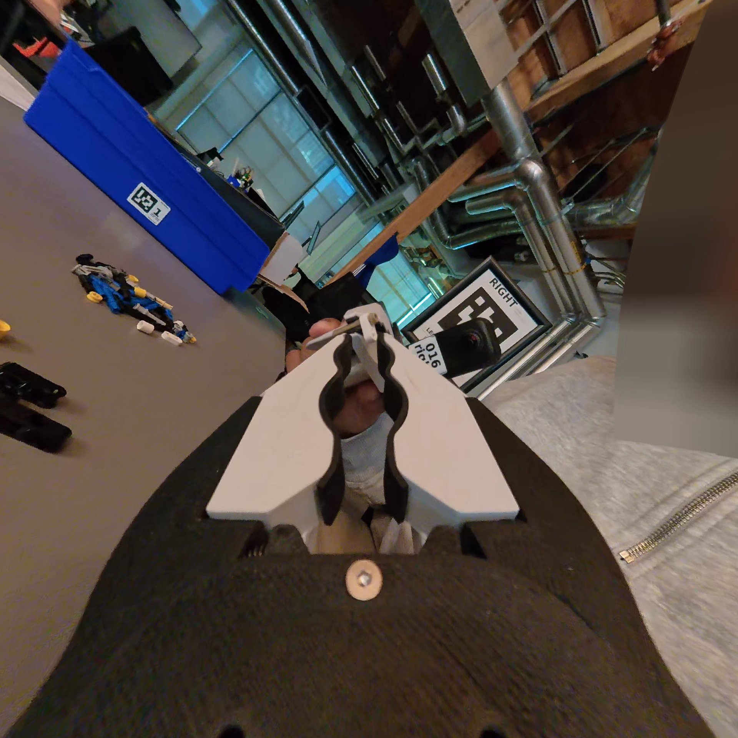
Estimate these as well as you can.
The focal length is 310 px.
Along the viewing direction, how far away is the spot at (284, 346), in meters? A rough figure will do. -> 0.55
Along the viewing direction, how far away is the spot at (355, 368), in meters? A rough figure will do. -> 0.20
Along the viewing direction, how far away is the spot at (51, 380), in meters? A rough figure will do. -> 0.14
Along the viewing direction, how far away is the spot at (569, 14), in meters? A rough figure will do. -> 2.24
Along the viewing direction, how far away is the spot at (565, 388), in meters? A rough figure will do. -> 0.32
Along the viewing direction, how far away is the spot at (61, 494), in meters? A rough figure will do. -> 0.11
